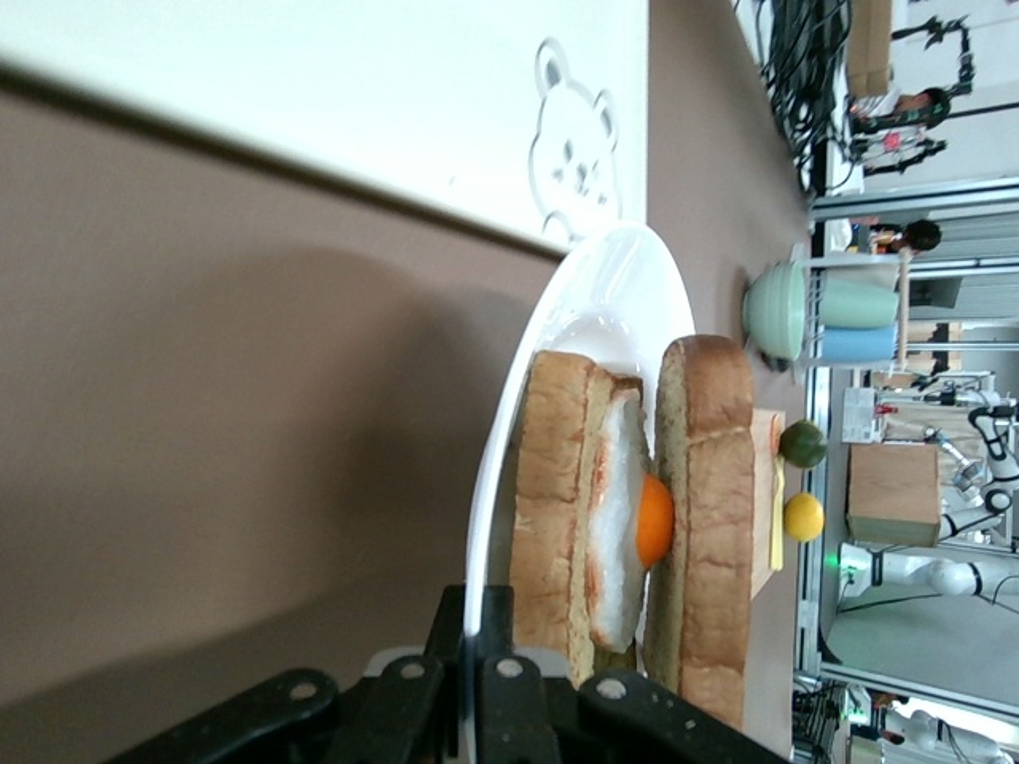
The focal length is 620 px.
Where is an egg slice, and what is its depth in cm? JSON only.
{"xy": [631, 505], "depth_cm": 18.6}
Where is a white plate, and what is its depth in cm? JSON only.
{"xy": [613, 306], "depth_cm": 22.3}
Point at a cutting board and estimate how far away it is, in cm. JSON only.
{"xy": [766, 468], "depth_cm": 81.3}
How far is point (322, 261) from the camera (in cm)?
19.6
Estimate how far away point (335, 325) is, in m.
0.201
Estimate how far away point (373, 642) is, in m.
0.218
